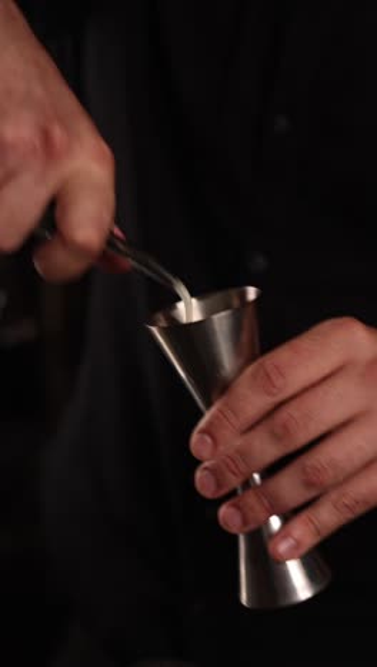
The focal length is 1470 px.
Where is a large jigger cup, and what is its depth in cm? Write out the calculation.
Location: (207, 381)
Edge pixels: (199, 298), (284, 603)
Apparent size = sqrt((284 - 199)**2 + (603 - 298)**2) = 317 px
Real size ~ 12.2 cm
Depth = focal length * real size / apparent size = 1470 * 12.2 / 317 = 56.6 cm
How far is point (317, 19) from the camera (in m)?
0.74
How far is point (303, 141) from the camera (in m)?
0.75
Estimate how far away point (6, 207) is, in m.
0.51
